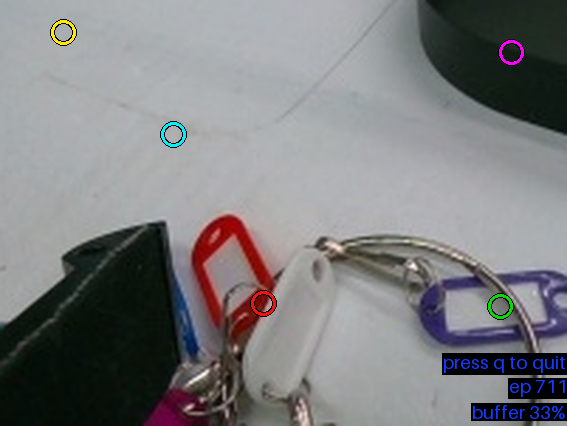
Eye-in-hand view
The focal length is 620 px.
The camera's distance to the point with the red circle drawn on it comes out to 7in.
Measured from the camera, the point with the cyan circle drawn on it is 10in away.
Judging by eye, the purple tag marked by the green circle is 7in from the camera.
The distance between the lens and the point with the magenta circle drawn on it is 8in.
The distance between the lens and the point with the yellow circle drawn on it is 13in.
